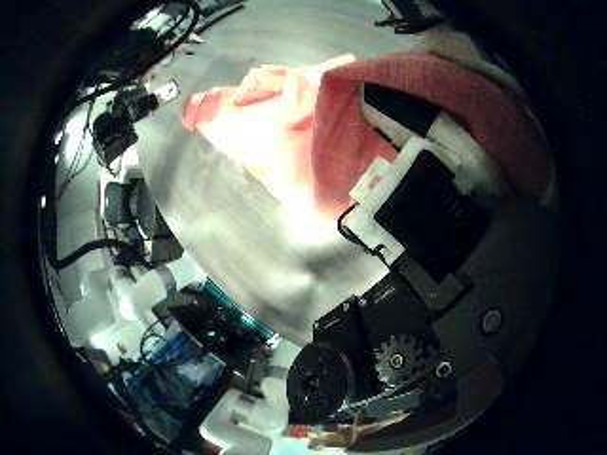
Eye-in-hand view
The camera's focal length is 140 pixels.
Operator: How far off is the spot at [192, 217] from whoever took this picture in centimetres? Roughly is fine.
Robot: Around 31 cm
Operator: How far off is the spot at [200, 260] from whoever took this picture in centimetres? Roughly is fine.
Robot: Around 33 cm
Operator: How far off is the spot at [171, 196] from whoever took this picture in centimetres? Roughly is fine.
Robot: Around 32 cm
